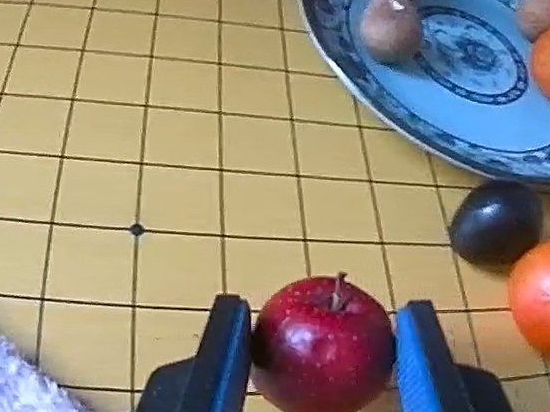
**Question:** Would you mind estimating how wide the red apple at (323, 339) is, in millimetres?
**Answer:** 30

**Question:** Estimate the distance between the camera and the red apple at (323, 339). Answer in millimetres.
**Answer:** 116

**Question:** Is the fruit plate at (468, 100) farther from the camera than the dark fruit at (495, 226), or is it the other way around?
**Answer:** fruit plate

